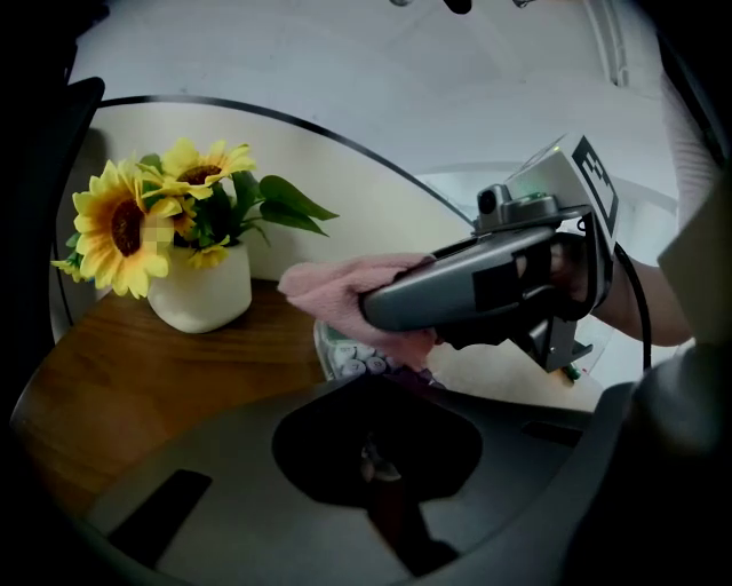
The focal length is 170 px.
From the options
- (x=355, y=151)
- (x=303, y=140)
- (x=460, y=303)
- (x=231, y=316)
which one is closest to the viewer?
(x=460, y=303)

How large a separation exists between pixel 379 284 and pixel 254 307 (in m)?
0.19

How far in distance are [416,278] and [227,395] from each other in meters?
0.15

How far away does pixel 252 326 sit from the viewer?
6.48 inches

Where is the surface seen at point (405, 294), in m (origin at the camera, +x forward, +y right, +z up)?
(0.079, 0.017, -0.002)

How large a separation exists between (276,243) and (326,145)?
185 mm

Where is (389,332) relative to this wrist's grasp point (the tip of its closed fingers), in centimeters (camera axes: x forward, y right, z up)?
(-1.7, 0.3, 3.1)

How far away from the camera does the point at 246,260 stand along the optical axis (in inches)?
6.38

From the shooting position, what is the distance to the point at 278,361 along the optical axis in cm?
13.9

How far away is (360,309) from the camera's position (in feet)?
0.30

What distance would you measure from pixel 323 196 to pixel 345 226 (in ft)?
0.22

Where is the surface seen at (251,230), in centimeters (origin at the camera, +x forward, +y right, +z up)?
(23.4, -18.6, 9.6)

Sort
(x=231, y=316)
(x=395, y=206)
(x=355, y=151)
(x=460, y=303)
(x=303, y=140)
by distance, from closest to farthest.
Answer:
(x=460, y=303)
(x=231, y=316)
(x=303, y=140)
(x=355, y=151)
(x=395, y=206)

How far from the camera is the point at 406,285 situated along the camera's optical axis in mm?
78

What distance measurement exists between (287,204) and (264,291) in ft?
0.48

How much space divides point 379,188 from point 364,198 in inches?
1.54

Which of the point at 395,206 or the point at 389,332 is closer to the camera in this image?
the point at 389,332

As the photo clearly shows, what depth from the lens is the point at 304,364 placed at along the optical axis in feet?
0.48

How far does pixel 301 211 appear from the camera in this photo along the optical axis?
0.16 metres

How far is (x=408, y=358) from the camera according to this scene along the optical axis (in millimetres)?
109

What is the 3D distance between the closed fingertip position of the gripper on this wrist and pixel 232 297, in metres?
0.15

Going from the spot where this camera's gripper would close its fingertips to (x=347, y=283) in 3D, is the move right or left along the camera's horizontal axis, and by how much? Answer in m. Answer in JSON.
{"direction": "left", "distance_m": 0.019}

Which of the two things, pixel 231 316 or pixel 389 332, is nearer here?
pixel 389 332

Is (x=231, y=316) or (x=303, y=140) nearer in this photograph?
(x=231, y=316)

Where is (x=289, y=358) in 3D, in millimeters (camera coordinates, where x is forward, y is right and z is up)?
(146, -73, -63)

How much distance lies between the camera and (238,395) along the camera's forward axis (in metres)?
0.10

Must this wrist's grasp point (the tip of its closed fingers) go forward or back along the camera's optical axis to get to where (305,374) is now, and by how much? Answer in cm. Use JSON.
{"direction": "forward", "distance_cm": 2.7}
